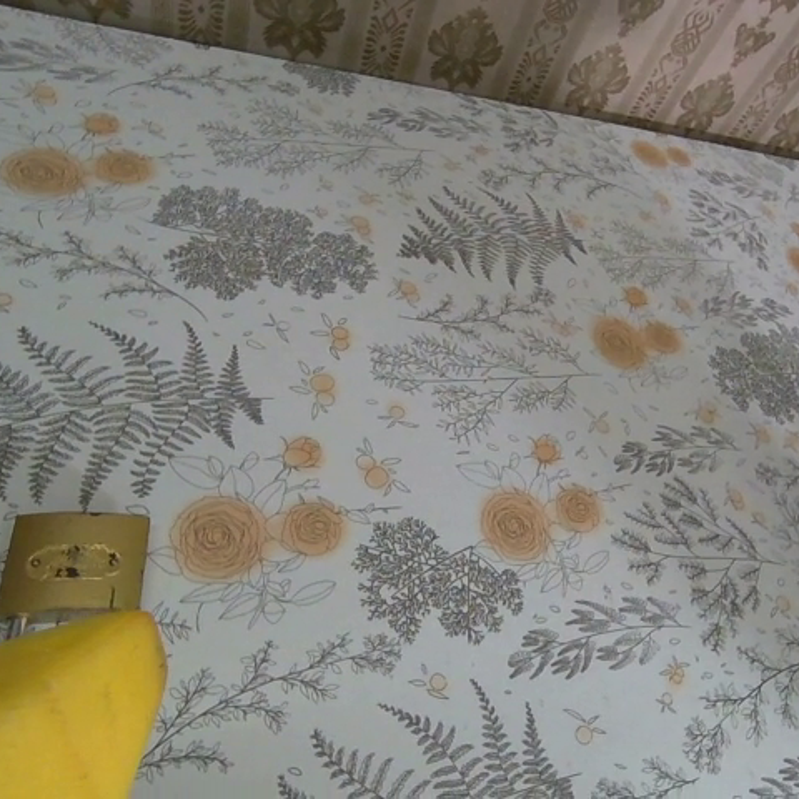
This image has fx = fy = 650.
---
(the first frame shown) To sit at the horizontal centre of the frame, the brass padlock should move right.
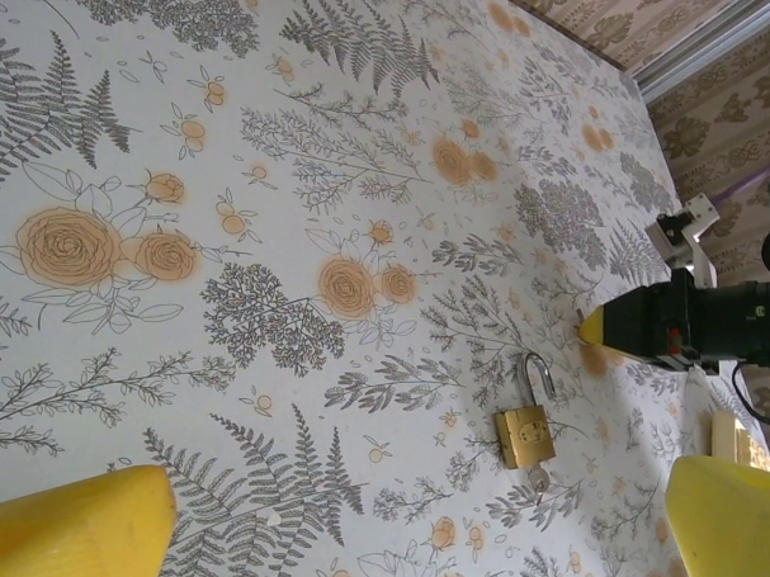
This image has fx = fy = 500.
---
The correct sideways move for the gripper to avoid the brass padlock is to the left.
